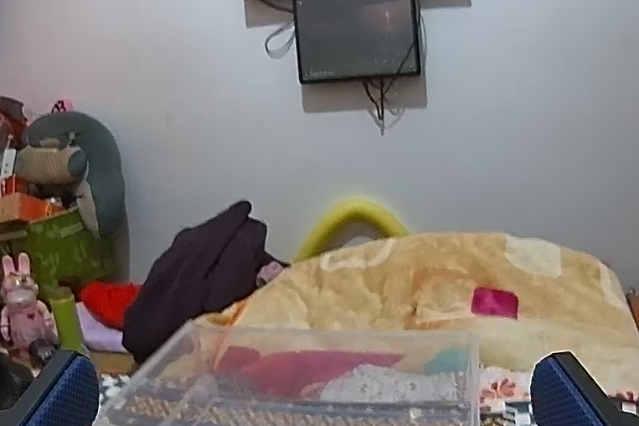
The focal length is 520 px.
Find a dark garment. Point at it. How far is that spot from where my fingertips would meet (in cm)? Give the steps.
Where the fingertips would meet: pixel (315, 358), depth ~ 12.9 cm
Dark garment: pixel (212, 262), depth ~ 110.4 cm
Ahead = object depth - fingertip depth = 110.4 - 12.9 = 97.5 cm
Right of the fingertips ~ -21.5 cm
Down from the fingertips ~ 6.4 cm
Distance = sqrt(ahead**2 + right**2 + down**2) = sqrt(97.5**2 + (-21.5)**2 + 6.4**2) = 100.0 cm
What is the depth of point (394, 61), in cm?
157.8
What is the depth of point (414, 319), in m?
0.862
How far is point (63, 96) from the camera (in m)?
1.961
